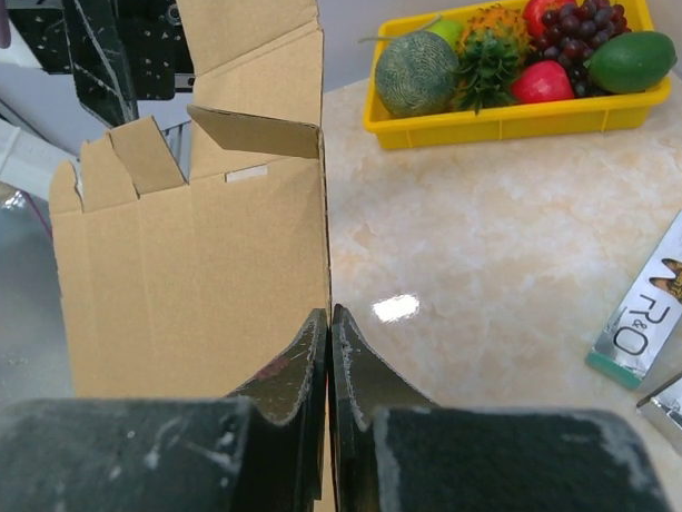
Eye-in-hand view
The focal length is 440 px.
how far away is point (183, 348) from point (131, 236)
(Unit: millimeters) Approx. 79mm
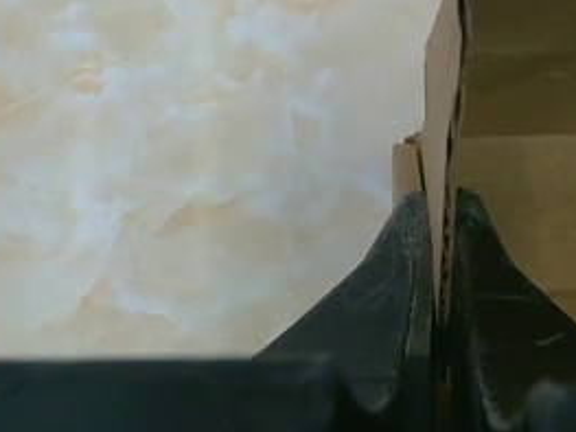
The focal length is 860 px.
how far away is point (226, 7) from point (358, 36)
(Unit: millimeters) Approx. 38mm
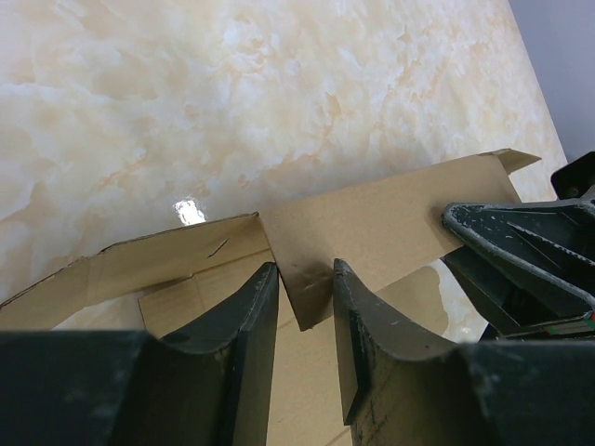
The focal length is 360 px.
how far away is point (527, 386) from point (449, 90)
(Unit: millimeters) Approx. 425mm
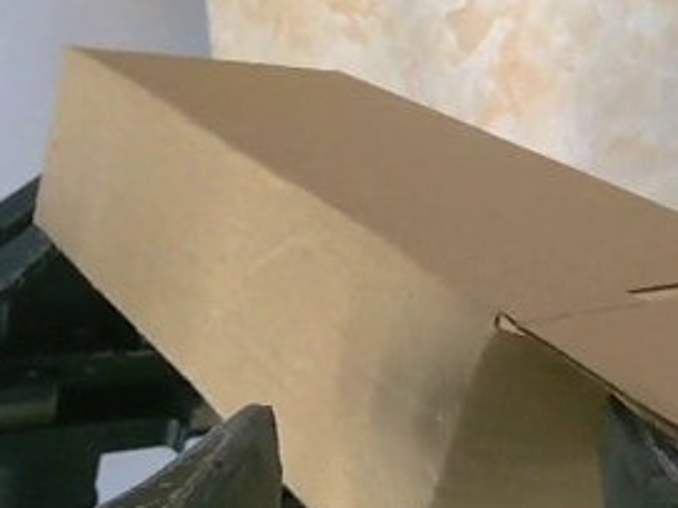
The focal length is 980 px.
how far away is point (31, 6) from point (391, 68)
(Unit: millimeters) Approx. 329mm
